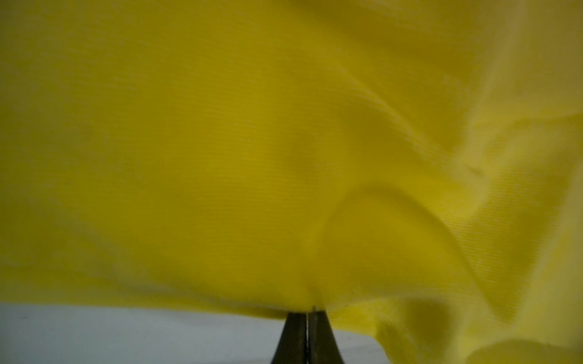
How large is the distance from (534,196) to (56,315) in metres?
0.185

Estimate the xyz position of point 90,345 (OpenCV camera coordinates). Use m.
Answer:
(-0.080, 0.059, 0.079)

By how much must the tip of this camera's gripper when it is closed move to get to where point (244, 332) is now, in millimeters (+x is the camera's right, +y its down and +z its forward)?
(-24, 16, 3)

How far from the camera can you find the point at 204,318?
87mm

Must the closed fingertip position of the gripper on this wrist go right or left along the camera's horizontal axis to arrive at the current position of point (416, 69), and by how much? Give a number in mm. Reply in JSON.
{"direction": "right", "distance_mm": 35}

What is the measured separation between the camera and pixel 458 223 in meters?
0.086

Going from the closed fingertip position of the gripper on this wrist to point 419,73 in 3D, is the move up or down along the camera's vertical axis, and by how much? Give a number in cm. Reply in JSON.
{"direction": "up", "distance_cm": 8.0}

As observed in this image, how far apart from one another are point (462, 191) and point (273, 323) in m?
0.098

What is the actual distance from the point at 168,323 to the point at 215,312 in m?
0.019

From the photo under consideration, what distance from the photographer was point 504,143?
0.242 ft

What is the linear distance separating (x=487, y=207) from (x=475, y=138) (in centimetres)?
3.4

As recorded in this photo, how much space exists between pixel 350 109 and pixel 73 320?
11.8 cm

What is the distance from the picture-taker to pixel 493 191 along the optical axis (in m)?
0.082

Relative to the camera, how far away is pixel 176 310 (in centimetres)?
8.2

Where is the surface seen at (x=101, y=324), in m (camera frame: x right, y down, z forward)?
(-0.074, 0.050, 0.077)

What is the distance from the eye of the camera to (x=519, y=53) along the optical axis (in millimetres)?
59

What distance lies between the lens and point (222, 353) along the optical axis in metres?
0.100

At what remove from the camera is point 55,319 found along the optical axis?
0.232ft

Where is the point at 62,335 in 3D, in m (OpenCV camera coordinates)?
(-0.085, 0.052, 0.074)

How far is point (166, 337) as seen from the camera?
0.087 meters

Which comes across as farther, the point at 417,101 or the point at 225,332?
the point at 225,332

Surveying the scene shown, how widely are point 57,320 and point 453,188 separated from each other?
5.87 inches

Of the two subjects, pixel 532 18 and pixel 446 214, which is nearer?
pixel 532 18

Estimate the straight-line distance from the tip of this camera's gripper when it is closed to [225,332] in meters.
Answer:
0.035

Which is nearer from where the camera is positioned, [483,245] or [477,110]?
[477,110]
